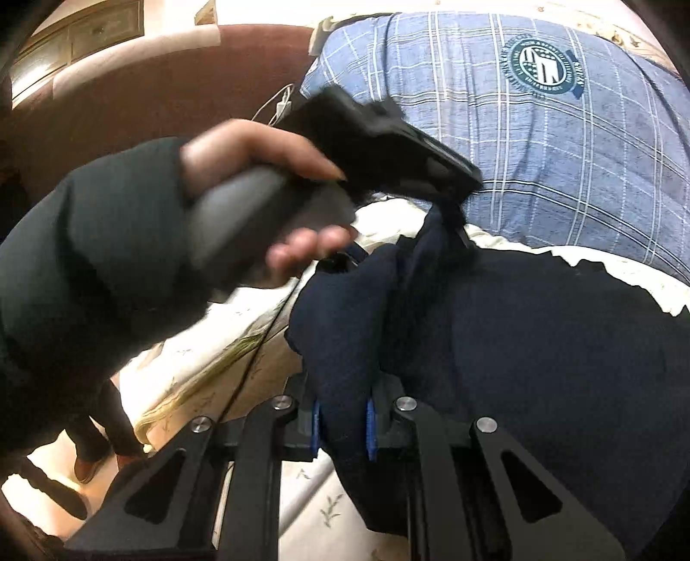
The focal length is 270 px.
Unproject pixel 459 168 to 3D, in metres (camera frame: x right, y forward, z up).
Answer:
(0.069, 0.137, 0.067)

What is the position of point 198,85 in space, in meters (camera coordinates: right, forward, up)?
(-0.313, 0.393, 0.424)

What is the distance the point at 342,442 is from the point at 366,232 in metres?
0.34

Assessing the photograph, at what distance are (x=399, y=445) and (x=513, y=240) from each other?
42.4 centimetres

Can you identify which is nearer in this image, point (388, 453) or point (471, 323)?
point (388, 453)

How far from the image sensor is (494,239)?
0.37 meters

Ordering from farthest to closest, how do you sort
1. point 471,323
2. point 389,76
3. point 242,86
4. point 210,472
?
point 242,86
point 389,76
point 471,323
point 210,472

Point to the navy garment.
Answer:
(518, 367)

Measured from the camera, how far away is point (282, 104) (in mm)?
510

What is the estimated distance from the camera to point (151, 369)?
0.22 metres

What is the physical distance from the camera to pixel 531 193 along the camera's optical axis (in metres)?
0.32

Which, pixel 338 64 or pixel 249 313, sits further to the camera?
pixel 338 64

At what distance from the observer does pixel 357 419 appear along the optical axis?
7.9 cm

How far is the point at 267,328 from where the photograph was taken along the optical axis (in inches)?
9.42

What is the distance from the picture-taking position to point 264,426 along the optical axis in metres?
0.07

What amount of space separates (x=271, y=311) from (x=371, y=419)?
0.20 m

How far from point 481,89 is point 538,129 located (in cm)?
11.4

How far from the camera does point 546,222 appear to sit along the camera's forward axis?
1.059 feet
